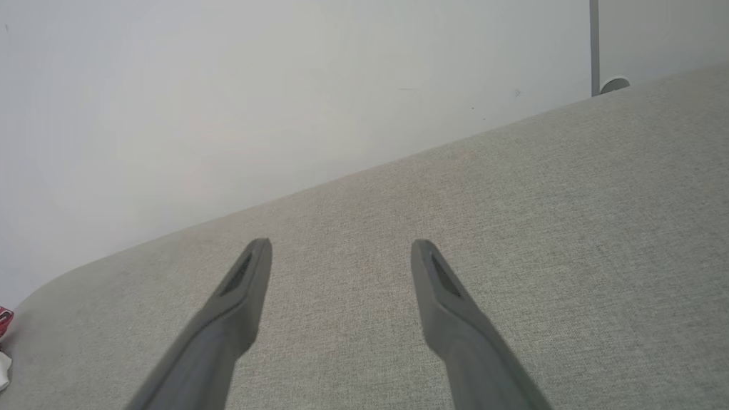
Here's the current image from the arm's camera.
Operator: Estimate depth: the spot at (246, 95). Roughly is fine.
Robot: Approx. 52 centimetres
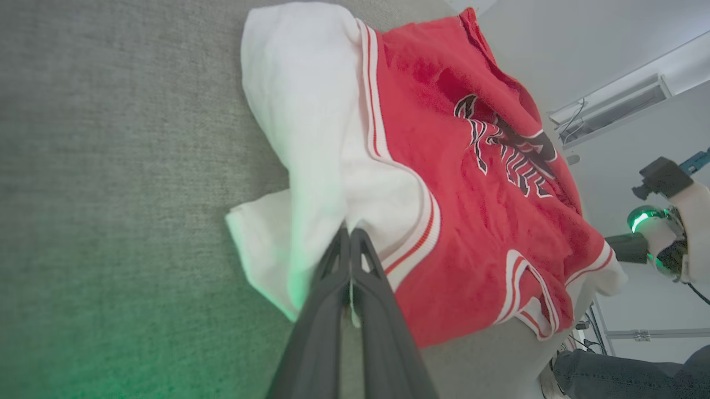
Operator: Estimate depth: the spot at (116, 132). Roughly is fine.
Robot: Approx. 9 centimetres
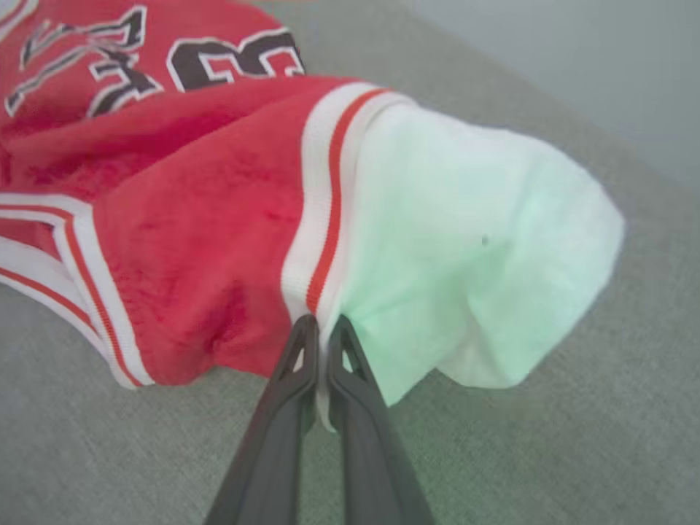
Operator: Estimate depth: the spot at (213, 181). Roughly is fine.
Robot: Approx. 12 centimetres
